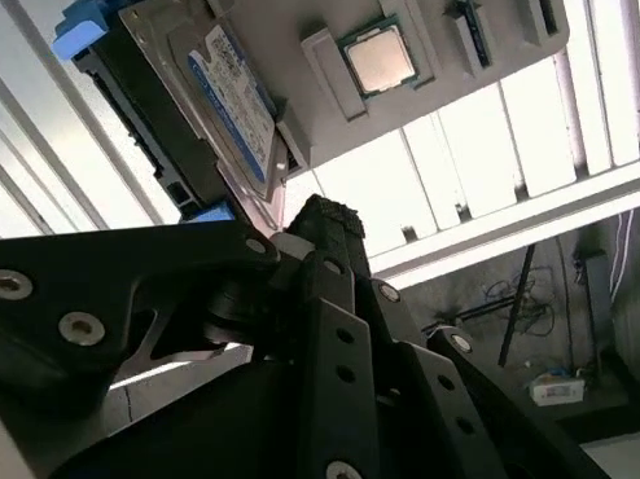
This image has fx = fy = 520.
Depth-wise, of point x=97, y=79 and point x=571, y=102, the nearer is point x=97, y=79.
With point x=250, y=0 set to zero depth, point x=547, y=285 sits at 114.1 cm.
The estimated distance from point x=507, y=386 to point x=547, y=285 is 144.4 cm.
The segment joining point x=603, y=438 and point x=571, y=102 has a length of 157.3 cm.
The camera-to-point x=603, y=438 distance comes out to 156.3 cm.
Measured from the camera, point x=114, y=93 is 16.6 cm away.
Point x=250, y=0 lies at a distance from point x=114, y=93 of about 15.0 cm.
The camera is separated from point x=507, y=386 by 10.9 cm.
